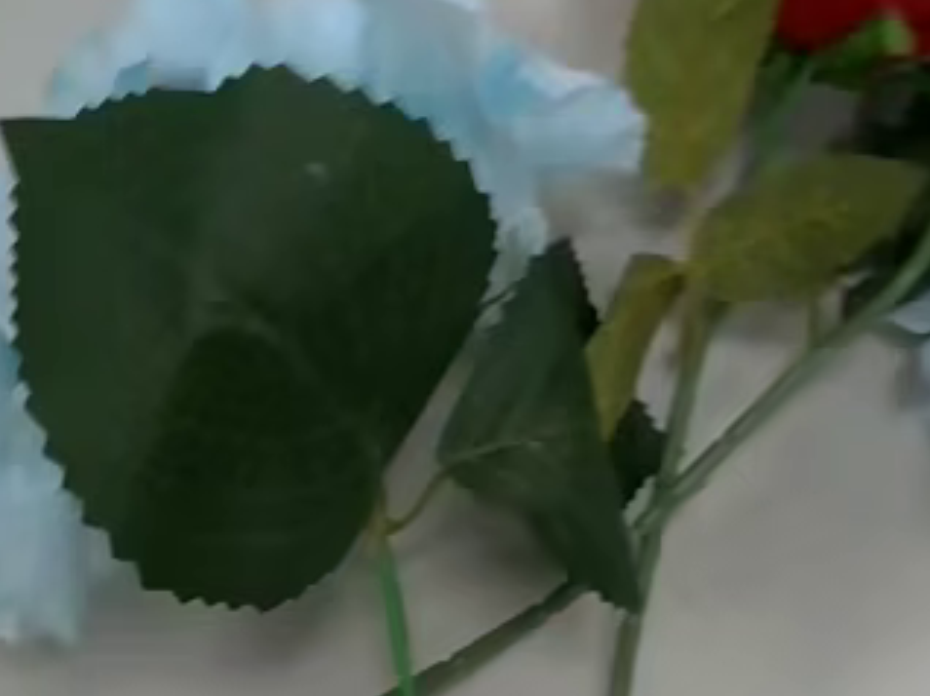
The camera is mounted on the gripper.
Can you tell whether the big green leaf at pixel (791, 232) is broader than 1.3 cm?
yes
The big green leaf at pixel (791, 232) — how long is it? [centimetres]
5.3
